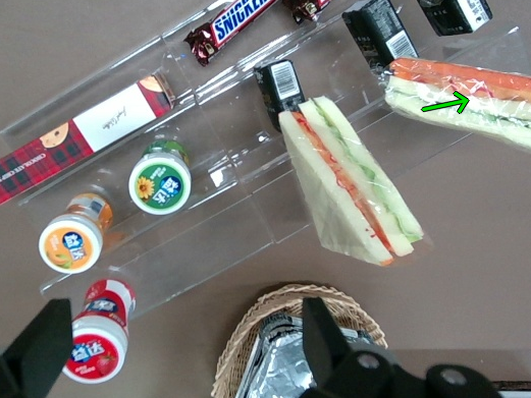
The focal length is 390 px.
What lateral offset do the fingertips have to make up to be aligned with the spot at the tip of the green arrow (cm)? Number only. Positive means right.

+20.8

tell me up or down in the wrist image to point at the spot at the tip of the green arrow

up

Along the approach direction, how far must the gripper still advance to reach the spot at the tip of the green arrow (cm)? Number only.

16.8

